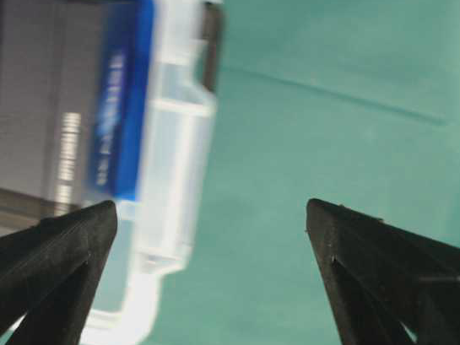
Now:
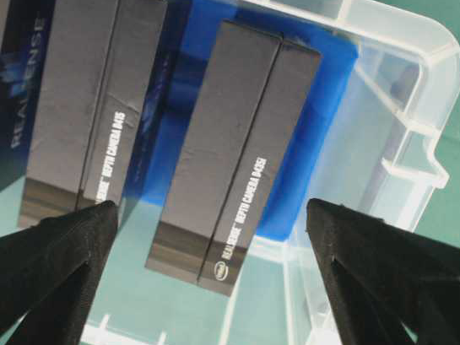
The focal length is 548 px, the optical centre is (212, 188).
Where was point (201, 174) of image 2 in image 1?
[20, 136]
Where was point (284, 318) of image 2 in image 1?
[132, 268]
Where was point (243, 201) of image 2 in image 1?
[64, 158]
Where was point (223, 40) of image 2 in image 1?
[11, 0]
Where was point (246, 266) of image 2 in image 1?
hidden
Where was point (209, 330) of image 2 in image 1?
hidden
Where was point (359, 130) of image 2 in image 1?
hidden
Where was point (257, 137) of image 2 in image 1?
[65, 93]
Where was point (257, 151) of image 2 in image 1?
[67, 107]
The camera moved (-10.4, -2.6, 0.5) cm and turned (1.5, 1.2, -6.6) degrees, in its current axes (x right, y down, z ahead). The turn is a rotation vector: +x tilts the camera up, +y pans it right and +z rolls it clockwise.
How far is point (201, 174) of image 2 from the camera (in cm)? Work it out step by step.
Same point in image 1: (20, 136)
Lens distortion: small
With the camera's turn undone = (20, 136) rotated by (-1.5, -1.2, 6.6) degrees = (14, 128)
Disparity in x = 14 - 201 = -187 px
Pixels from centre = 14 - 212 = -198 px
Depth = (focal length · move right - pixels from centre · move ahead) / disparity = (548 · (-10.4) - (-198) · 0.5) / (-187) = (-5699.2 - (-99)) / (-187) = -5600.2 / (-187) = 29.9 cm
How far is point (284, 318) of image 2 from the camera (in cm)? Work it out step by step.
Same point in image 1: (132, 268)
Lens distortion: small
With the camera's turn undone = (132, 268) rotated by (-1.5, -1.2, 6.6) degrees = (110, 273)
Disparity in x = 110 - 284 = -174 px
Pixels from centre = 110 - 212 = -102 px
Depth = (focal length · move right - pixels from centre · move ahead) / disparity = (548 · (-10.4) - (-102) · 0.5) / (-174) = (-5699.2 - (-51)) / (-174) = -5648.2 / (-174) = 32.5 cm
